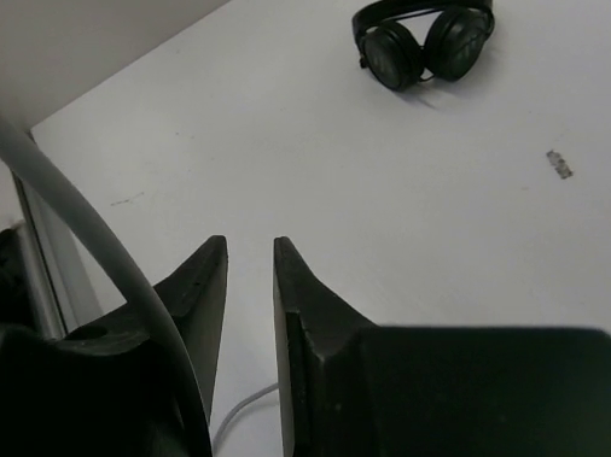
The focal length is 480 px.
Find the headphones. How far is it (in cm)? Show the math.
Pixel: (391, 52)
Edge pixels: (359, 50), (494, 24)
Size in pixels = √((494 - 359)² + (50 - 24)²) = 137 px
True size ≈ 13.4 cm
Distance = focal length · true size / size in pixels = 480 · 13.4 / 137 = 46.9 cm
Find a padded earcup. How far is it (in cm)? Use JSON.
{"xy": [455, 39], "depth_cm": 43.8}
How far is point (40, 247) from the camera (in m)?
0.527
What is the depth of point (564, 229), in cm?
34.8
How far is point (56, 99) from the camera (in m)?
0.688
